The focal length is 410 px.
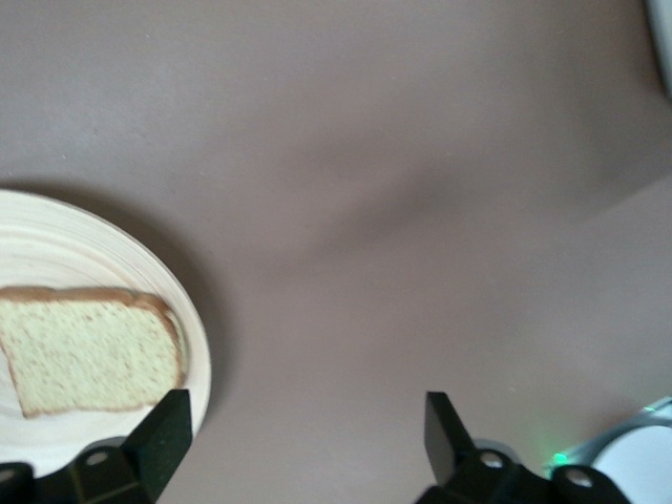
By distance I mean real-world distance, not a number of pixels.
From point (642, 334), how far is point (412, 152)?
1.207 feet

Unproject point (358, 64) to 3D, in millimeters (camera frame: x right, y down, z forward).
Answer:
(16, -154, 330)

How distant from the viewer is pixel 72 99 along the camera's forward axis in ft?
0.991

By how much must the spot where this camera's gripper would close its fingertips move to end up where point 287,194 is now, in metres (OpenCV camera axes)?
(-0.034, -0.111, 0.188)

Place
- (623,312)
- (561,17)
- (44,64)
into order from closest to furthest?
(44,64), (561,17), (623,312)

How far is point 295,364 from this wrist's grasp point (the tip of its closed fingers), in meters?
0.249

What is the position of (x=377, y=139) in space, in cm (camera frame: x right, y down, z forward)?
(3.3, -9.9, 35.1)

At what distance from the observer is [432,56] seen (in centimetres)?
33.8

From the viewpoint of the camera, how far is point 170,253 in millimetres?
350

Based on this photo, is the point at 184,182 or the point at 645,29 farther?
the point at 645,29

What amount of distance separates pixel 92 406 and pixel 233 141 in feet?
0.841

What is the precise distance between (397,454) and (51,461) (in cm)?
35.0

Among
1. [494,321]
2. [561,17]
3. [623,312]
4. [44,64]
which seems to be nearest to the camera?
[44,64]

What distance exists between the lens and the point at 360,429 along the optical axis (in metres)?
0.446

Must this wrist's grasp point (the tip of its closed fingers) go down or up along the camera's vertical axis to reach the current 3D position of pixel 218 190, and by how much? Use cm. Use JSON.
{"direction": "up", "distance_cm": 11.3}

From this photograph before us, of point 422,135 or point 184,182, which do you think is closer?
point 184,182

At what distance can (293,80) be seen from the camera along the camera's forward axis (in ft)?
1.066

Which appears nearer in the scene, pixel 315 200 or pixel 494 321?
pixel 315 200

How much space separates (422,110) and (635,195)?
252mm

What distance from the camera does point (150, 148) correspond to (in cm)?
32.2

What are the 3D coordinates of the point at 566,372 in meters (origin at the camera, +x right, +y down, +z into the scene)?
(0.268, 0.140, 0.475)

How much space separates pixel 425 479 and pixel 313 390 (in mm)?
197

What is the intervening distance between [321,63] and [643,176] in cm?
34.4

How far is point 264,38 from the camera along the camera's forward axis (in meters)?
0.312

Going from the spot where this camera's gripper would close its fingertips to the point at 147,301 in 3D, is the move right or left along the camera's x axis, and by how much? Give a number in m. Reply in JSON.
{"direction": "left", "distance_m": 0.140}

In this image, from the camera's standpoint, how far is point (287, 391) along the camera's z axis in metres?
0.413

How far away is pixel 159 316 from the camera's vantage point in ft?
1.049
